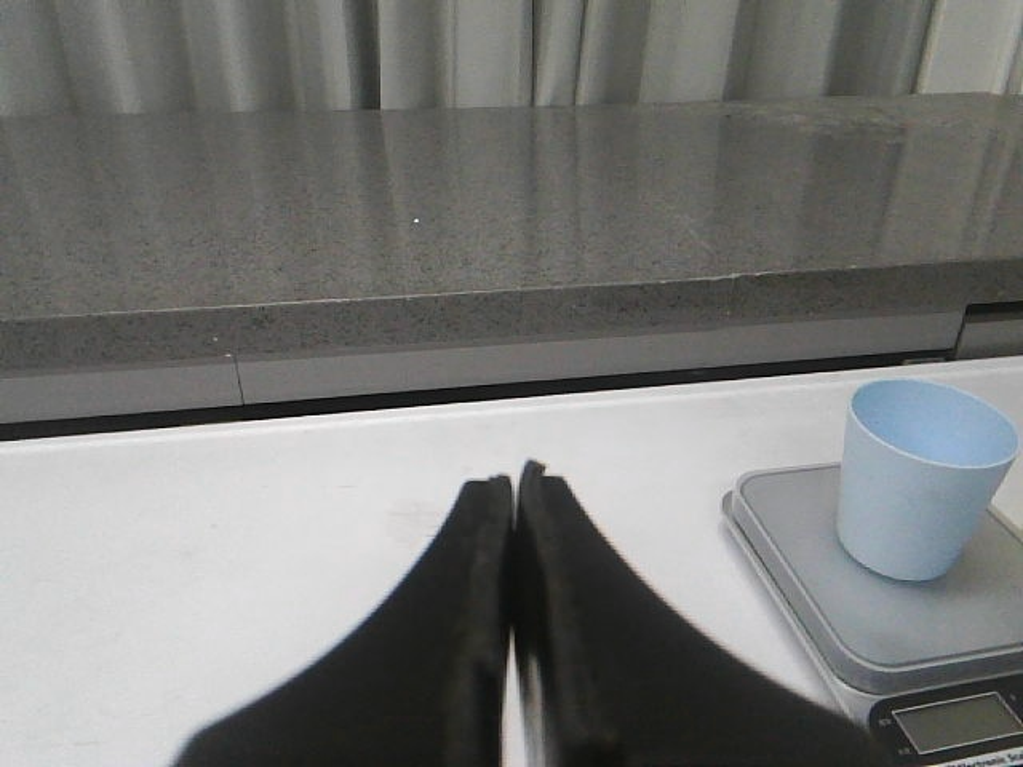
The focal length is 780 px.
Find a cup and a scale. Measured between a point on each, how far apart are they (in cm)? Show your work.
Cup: pixel (911, 459), depth ≈ 35.1 cm
Scale: pixel (918, 659), depth ≈ 35.8 cm
Offset across the image ≈ 9.2 cm
Depth offset = 35.8 - 35.1 = 0.7 cm
Total distance = √(offset across the image² + depth offset²) = √(9.2² + 0.7²) = 9.2 cm
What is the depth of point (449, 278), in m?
0.586
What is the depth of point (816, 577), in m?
0.403
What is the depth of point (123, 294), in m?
0.558
